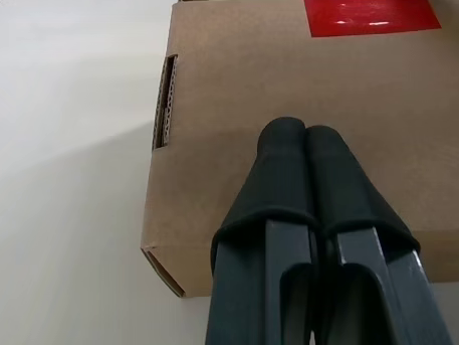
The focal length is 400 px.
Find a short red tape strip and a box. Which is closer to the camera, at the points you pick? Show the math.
Short red tape strip: pixel (357, 14), depth ~ 14.5 cm
Box: pixel (457, 90), depth ~ 12.3 cm
Compare the depths: 12.3 < 14.5
Closer: box
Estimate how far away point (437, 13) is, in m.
0.146
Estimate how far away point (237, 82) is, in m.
0.125
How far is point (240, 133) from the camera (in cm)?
11.3
